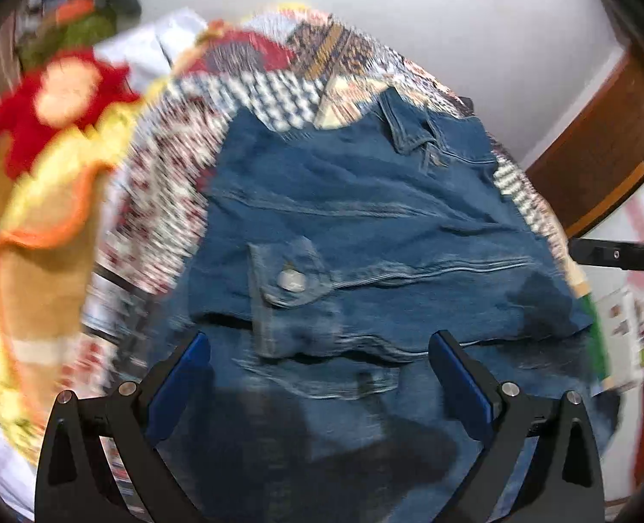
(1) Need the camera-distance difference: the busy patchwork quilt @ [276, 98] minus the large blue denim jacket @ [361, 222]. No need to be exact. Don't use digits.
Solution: sixty-six millimetres
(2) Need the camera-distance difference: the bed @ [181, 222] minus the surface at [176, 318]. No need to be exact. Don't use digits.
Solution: forty-four millimetres
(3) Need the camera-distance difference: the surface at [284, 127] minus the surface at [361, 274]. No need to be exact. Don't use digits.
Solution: ninety-five millimetres
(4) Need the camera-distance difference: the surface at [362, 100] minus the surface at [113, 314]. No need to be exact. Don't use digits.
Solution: one hundred seventy-one millimetres
